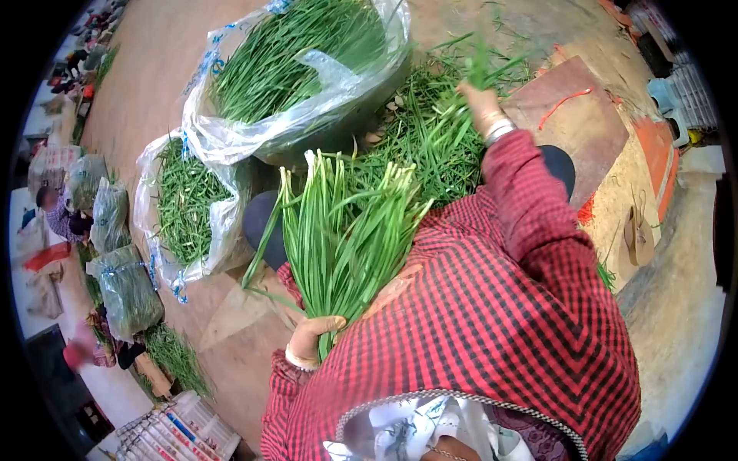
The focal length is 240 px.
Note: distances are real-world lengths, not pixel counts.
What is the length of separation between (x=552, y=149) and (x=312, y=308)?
1.659ft

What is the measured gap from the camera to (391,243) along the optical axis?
13.81 inches

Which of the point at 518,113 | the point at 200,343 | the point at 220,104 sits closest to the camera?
the point at 518,113

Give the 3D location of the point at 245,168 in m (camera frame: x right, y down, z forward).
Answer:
(-0.346, -0.178, 0.559)

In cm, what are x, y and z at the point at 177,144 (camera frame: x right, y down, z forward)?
(-67.9, -31.1, 57.1)

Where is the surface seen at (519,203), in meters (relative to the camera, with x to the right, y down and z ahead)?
(0.194, -0.040, 0.265)

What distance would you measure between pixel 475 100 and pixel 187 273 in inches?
32.73

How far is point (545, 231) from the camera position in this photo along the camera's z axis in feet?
0.735

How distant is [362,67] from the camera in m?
0.392

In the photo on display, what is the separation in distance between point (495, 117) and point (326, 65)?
34.3 centimetres

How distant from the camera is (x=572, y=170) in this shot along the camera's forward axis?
312mm

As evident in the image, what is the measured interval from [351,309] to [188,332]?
1.473 meters

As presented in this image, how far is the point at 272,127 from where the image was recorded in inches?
17.56

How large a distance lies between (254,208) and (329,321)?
0.236 meters

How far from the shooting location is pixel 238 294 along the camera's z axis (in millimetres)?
907

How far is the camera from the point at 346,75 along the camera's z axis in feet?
1.278

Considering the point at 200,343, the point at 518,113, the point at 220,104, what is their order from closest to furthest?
the point at 518,113 → the point at 220,104 → the point at 200,343

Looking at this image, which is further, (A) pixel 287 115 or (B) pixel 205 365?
(B) pixel 205 365

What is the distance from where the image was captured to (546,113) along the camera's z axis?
0.401m

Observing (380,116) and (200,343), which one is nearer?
(380,116)

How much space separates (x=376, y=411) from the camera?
0.160 meters

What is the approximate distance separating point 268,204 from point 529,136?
43.6cm
